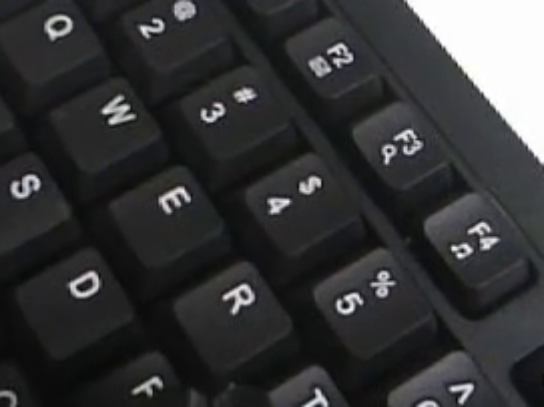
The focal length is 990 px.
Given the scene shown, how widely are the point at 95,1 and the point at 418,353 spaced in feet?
0.26

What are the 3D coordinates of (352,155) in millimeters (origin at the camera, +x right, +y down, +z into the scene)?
(13, -8, 160)

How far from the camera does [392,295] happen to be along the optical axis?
0.491 feet

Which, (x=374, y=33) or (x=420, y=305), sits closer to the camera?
(x=420, y=305)

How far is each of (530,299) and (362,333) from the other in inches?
1.07

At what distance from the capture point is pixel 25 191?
15.2 centimetres

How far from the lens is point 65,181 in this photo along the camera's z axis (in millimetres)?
156

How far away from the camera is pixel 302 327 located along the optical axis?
0.15 meters

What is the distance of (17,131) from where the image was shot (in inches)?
6.17

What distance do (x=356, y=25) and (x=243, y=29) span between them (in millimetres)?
19

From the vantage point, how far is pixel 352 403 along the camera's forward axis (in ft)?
0.48

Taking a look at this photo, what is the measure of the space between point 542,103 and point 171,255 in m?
0.08

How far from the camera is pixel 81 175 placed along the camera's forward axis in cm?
15.4

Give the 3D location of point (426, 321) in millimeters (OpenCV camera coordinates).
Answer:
(23, 18, 149)

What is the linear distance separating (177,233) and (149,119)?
0.067 feet

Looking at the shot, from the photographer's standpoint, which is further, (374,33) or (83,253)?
(374,33)

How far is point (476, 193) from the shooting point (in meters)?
0.16

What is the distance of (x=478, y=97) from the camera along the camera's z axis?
0.549 ft

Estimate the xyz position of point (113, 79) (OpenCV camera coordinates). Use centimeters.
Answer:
(-2.6, -2.0, 16.1)

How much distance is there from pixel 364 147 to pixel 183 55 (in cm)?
3.4
